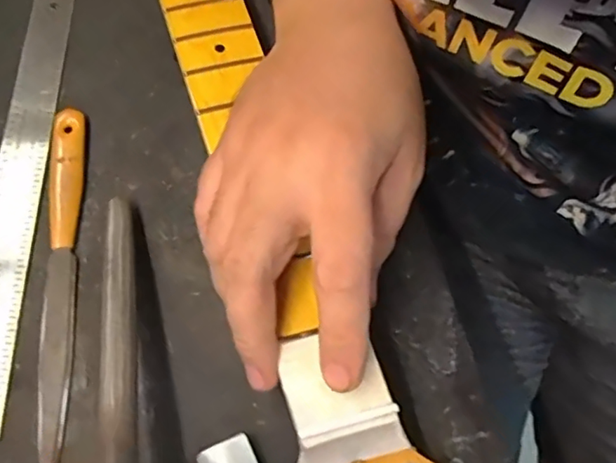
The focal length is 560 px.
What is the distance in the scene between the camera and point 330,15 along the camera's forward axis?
0.278 metres

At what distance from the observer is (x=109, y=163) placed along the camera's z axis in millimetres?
306

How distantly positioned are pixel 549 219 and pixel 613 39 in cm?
15.6

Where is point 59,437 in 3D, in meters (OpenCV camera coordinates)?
(-0.116, 0.096, 0.255)

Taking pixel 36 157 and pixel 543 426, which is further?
pixel 543 426

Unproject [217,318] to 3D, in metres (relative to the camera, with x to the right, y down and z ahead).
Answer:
(-0.048, 0.044, 0.290)

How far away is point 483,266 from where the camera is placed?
1.562 ft

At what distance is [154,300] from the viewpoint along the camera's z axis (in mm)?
281

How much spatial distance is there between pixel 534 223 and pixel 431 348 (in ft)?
0.517

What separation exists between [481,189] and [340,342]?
21.6 cm

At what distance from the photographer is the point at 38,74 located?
0.321 m

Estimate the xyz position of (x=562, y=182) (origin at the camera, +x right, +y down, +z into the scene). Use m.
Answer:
(0.152, -0.032, 0.374)

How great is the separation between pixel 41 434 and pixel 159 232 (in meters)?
0.113

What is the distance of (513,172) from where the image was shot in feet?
1.241

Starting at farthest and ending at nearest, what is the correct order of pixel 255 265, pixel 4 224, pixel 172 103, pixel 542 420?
pixel 542 420 → pixel 172 103 → pixel 4 224 → pixel 255 265

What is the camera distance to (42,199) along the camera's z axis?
0.292 metres

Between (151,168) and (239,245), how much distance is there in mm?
111

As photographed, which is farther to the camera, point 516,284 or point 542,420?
point 542,420

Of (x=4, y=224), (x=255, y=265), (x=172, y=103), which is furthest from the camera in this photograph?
(x=172, y=103)

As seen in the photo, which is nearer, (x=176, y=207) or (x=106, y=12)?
(x=176, y=207)

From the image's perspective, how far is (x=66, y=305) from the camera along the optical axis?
27.5cm

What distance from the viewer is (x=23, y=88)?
12.47 inches

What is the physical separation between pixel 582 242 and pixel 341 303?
252 mm
